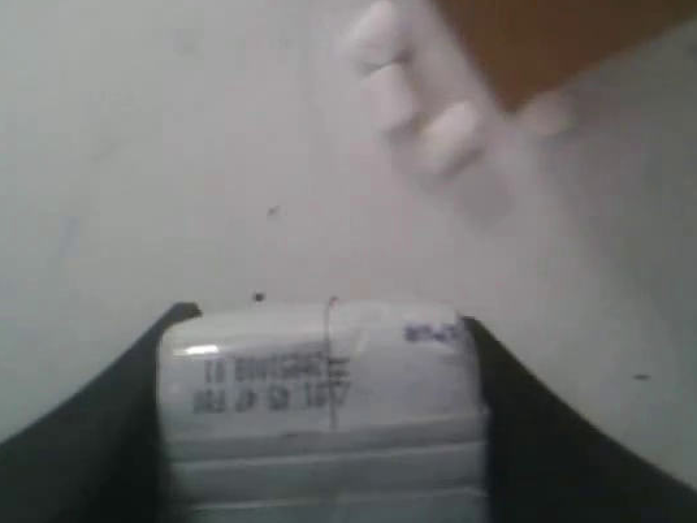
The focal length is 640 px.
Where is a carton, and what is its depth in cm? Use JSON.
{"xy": [323, 392], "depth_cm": 7.9}
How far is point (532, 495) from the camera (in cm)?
7.4
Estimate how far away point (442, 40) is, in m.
0.338
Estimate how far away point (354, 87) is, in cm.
33.4
